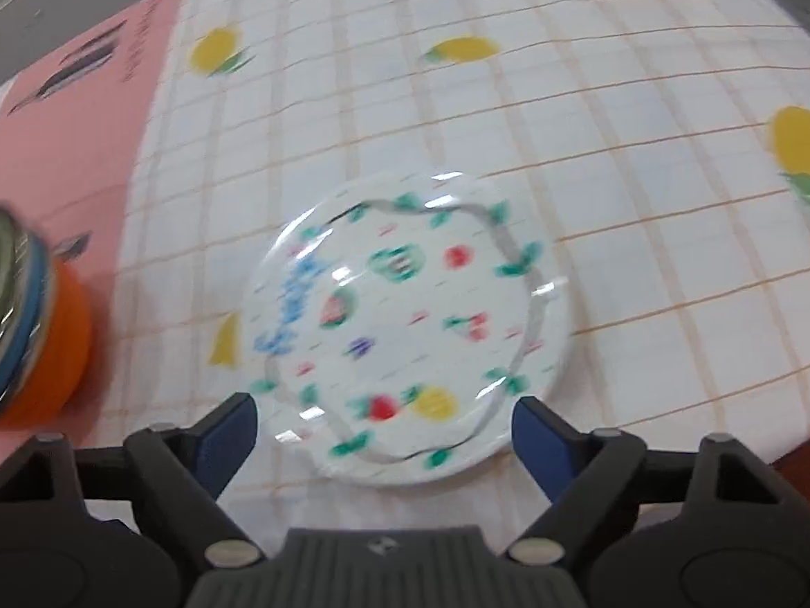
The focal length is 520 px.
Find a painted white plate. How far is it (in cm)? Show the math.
Location: (400, 316)
Edges: (242, 345), (568, 312)
Size in pixels = sqrt((568 - 242)**2 + (345 - 312)**2) = 328 px
True size ~ 14.2 cm
Depth = focal length * true size / size in pixels = 520 * 14.2 / 328 = 22.5 cm
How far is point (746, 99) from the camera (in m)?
0.249
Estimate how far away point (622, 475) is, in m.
0.075
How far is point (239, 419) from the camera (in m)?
0.126
